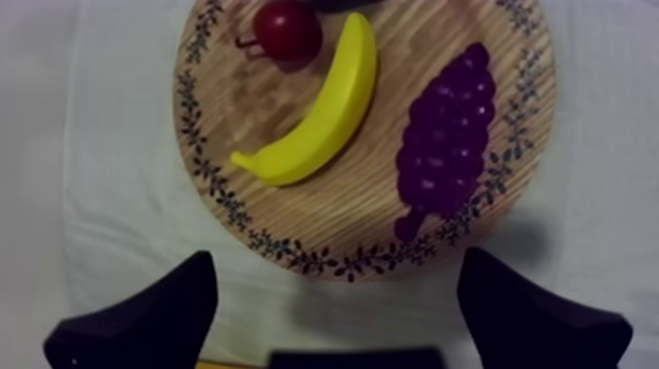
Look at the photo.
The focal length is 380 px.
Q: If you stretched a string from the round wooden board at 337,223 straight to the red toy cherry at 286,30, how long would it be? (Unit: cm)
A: About 15.3 centimetres.
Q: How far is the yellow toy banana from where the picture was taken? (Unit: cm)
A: About 25.5 centimetres.
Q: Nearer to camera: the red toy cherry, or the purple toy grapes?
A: The purple toy grapes.
